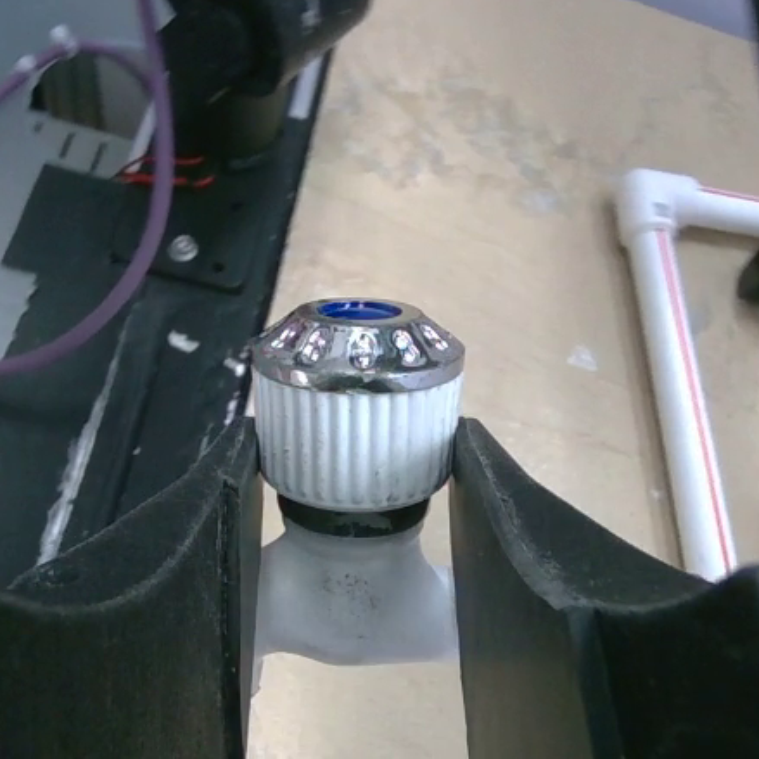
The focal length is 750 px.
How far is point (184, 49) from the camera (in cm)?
32.5
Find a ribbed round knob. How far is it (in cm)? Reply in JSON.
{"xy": [355, 360], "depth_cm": 12.1}
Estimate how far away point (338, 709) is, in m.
0.322
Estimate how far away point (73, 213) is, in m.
0.382
